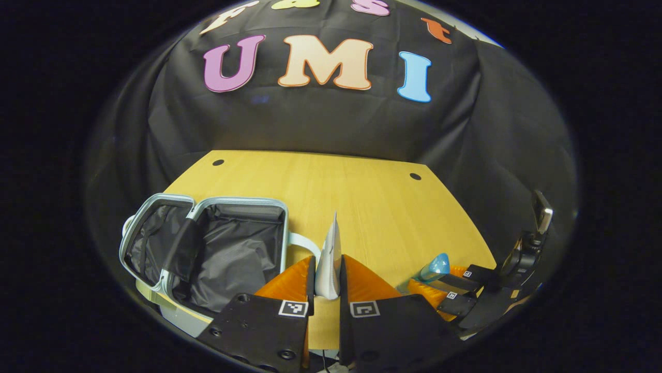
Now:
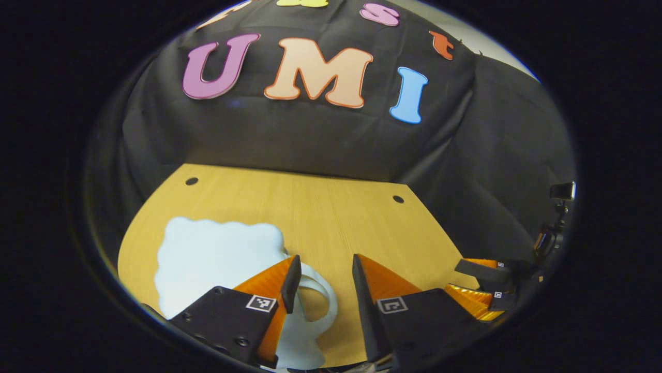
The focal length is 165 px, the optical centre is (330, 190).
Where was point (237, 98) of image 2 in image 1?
[255, 89]
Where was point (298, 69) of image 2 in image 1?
[305, 60]
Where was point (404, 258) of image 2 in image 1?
[417, 231]
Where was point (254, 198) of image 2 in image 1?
[273, 174]
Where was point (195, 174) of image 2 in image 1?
[221, 157]
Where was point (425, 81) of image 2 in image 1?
[428, 63]
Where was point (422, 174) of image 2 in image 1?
[441, 155]
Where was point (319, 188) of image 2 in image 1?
[336, 166]
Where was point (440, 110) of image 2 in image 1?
[449, 90]
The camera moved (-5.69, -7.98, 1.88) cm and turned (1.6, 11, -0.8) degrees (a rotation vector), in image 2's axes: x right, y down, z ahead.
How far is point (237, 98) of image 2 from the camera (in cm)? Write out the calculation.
In image 1: (255, 89)
Lens distortion: too large to triangulate
Depth ≈ 39.1 cm
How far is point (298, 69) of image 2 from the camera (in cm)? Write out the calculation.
In image 1: (305, 60)
Lens distortion: too large to triangulate
Depth ≈ 37.4 cm
